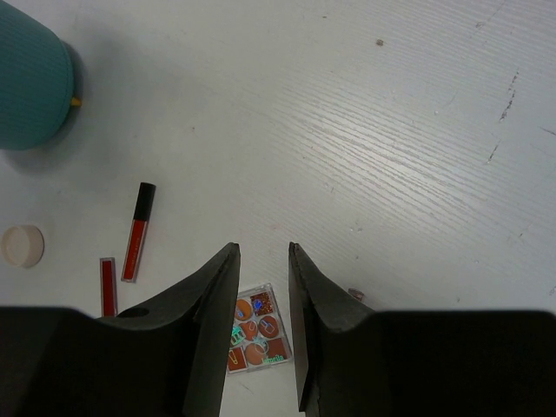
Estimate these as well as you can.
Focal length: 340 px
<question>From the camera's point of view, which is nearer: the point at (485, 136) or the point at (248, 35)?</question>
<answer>The point at (485, 136)</answer>
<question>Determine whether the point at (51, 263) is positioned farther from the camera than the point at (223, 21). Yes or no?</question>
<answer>Yes</answer>
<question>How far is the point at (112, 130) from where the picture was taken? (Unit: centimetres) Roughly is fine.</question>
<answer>37 cm</answer>
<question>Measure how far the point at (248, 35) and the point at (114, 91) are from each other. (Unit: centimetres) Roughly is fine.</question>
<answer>16 cm</answer>
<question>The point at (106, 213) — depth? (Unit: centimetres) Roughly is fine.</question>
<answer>37 cm</answer>
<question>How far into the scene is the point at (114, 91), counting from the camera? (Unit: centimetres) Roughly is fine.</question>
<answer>37 cm</answer>
